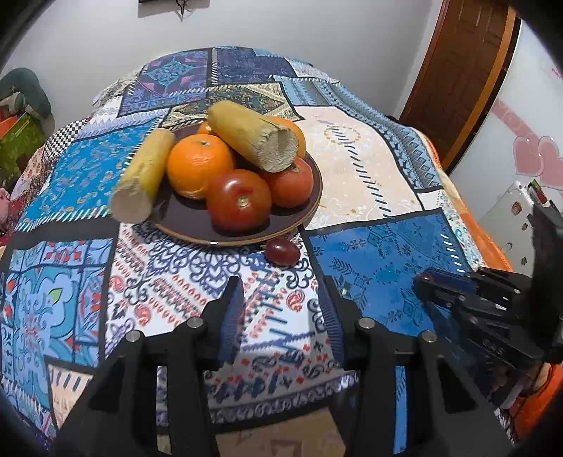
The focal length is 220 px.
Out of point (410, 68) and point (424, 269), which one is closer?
point (424, 269)

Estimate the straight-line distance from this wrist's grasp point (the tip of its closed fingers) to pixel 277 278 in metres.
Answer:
0.03

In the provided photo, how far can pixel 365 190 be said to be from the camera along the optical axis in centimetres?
23.7

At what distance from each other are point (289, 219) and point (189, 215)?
0.09 meters

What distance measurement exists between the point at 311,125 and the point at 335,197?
0.498 feet

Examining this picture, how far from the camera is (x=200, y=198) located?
17.5 centimetres

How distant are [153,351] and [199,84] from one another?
50.4 centimetres

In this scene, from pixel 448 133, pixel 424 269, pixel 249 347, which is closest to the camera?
pixel 249 347

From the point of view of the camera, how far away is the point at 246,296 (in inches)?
5.67

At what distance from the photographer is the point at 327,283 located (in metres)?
0.11

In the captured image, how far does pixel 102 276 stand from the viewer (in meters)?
0.12

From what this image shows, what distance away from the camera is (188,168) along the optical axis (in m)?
0.16

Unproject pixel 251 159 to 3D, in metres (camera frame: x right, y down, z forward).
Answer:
(-0.023, -0.049, 0.152)

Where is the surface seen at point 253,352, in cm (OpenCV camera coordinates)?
(-1.8, 7.8, 11.7)

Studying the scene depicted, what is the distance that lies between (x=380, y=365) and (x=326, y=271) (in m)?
0.12

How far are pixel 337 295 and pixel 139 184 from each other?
0.453ft

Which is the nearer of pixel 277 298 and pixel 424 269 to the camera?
pixel 277 298

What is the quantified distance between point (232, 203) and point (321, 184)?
4.21 inches

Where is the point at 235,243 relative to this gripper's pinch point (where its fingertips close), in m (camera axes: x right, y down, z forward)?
(-0.034, -0.023, 0.022)

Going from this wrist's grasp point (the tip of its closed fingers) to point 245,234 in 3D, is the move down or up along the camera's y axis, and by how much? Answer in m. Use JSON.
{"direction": "up", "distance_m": 0.029}

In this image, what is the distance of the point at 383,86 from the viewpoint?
155.3 cm

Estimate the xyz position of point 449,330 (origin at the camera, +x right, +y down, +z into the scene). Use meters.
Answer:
(0.163, 0.102, 0.145)

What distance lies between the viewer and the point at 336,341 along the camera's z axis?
7.6cm

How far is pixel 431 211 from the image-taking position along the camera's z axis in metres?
0.24

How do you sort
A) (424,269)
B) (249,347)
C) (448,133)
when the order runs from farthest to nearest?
(448,133) → (424,269) → (249,347)

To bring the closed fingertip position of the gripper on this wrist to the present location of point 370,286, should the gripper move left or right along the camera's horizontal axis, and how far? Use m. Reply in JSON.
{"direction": "right", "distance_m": 0.074}
